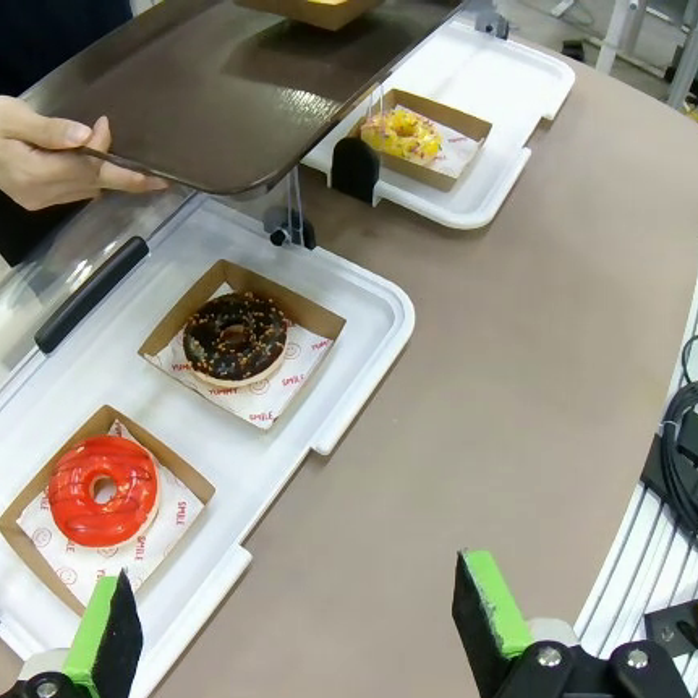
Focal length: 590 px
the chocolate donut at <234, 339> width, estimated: 0.09 m
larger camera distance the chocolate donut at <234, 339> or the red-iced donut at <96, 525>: The chocolate donut
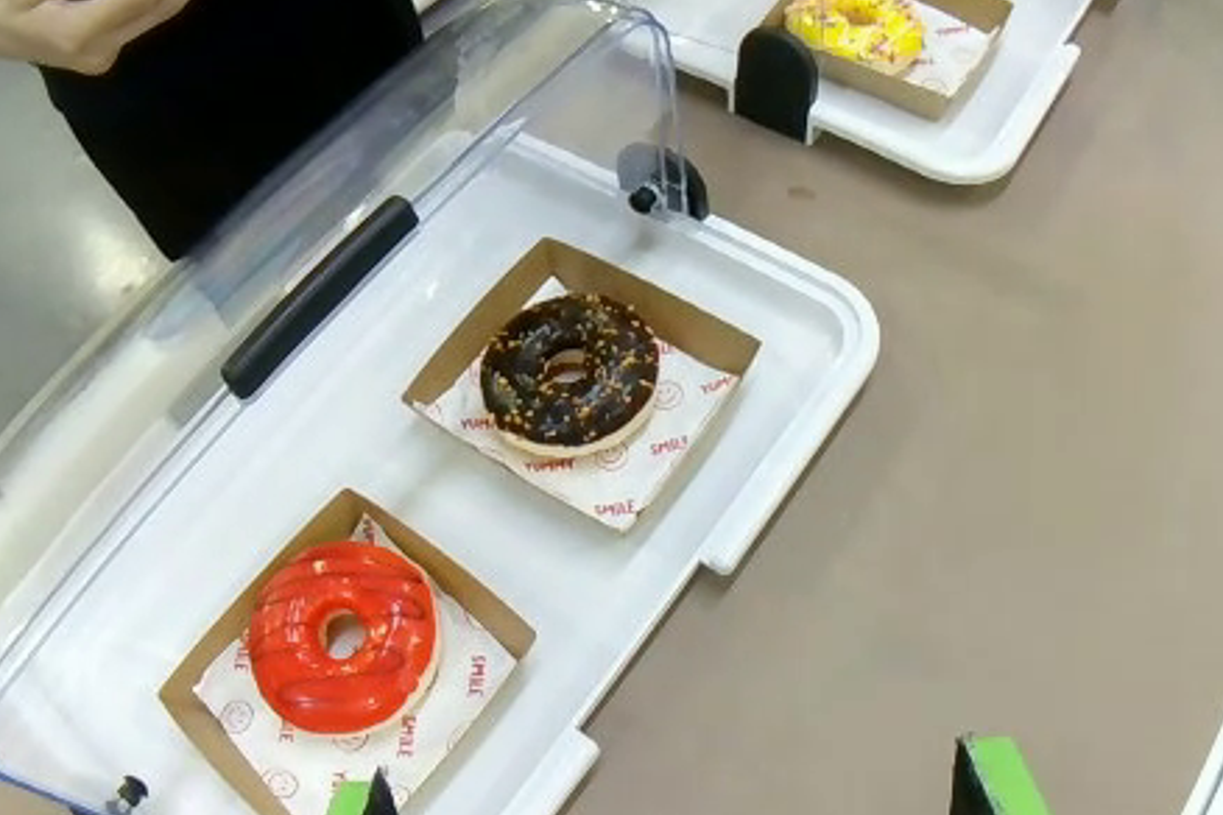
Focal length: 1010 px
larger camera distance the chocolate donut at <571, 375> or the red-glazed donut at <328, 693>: The chocolate donut
